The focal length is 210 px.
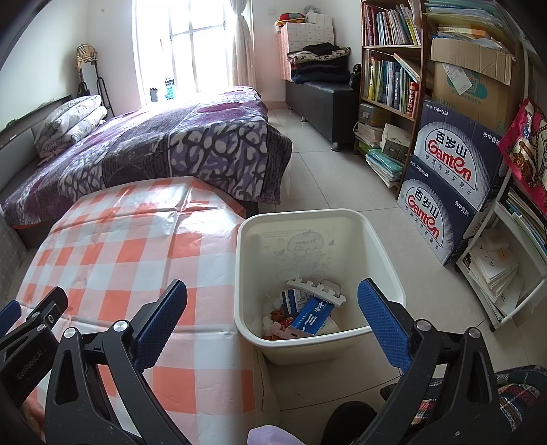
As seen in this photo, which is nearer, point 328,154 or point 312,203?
point 312,203

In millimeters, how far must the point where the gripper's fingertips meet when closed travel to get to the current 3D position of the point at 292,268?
325

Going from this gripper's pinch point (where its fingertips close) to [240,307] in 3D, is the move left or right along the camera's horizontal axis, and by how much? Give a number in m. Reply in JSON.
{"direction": "left", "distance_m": 0.041}

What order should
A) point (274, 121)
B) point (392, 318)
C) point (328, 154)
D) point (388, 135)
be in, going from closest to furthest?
point (392, 318) → point (388, 135) → point (328, 154) → point (274, 121)

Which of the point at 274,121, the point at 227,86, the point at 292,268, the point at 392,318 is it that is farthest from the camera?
the point at 227,86

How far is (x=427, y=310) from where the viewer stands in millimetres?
443

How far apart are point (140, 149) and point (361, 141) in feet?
3.53

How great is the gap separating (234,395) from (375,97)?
1.21 m

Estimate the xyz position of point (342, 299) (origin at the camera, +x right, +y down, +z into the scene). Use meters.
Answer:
(0.141, 0.155, 0.395)

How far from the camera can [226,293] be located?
25.4 centimetres

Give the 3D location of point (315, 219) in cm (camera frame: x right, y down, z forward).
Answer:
(7.5, -0.7, 37.1)

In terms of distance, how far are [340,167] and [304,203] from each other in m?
0.39

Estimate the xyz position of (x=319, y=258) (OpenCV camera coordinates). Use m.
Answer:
(0.096, 0.075, 0.435)

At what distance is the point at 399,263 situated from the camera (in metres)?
0.58

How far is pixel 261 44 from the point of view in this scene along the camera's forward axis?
5.662 feet

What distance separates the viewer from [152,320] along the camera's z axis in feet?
0.23

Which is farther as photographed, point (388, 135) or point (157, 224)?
point (388, 135)

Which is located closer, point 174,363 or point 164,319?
point 164,319

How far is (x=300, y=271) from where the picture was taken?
0.46m

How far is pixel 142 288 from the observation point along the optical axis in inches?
10.02

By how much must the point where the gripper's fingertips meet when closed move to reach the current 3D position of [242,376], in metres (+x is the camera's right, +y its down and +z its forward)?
(-0.035, 0.132, 0.057)

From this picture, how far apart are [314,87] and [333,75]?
39.3cm

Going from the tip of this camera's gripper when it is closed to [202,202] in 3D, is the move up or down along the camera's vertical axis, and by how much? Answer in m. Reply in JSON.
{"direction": "up", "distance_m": 0.080}

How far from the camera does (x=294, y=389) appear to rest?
0.35m

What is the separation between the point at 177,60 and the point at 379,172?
2497mm

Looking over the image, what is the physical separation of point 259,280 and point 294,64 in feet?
5.61

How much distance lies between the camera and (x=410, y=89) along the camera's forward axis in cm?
56.2
